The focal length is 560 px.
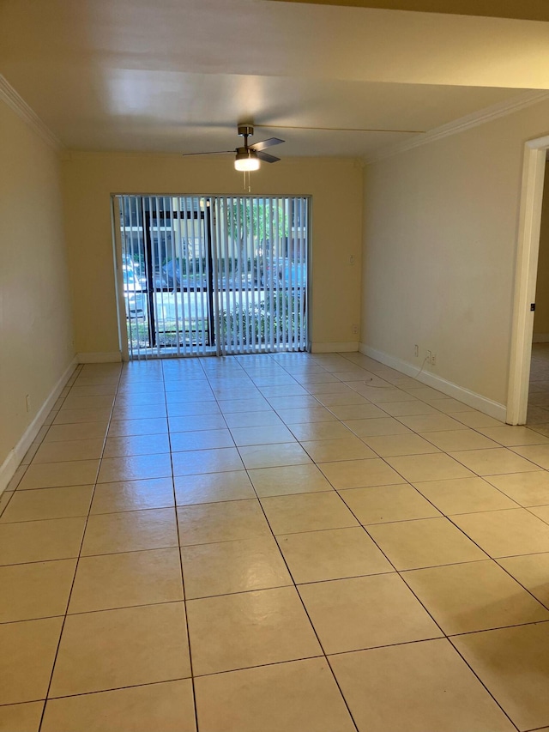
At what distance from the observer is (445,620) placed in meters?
2.11

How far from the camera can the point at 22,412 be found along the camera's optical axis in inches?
154

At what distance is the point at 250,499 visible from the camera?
3141mm

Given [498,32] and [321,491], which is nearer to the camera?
[498,32]

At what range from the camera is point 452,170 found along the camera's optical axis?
5.02 meters

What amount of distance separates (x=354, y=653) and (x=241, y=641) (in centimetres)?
40

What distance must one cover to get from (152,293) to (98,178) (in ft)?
4.90

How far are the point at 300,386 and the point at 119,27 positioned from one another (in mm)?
3857

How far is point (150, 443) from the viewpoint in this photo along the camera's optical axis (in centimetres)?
405

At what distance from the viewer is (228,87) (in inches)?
152

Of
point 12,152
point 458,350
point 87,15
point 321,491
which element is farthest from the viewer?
point 458,350

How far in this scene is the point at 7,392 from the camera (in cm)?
353

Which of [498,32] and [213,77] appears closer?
[498,32]

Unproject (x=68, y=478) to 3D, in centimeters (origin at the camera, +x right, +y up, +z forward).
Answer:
(-128, -70, 345)

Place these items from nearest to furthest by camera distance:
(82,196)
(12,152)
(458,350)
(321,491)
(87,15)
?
(87,15), (321,491), (12,152), (458,350), (82,196)

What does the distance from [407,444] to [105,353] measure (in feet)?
14.2

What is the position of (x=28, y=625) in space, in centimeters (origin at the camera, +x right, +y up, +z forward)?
(-93, -98, 210)

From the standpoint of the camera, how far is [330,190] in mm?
7168

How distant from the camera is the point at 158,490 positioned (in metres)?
3.26

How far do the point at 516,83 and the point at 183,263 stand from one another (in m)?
4.74

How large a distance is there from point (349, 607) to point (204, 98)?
11.9 feet

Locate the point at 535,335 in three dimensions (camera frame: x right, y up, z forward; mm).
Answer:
(4042, 478, 8609)

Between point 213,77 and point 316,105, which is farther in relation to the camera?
point 316,105
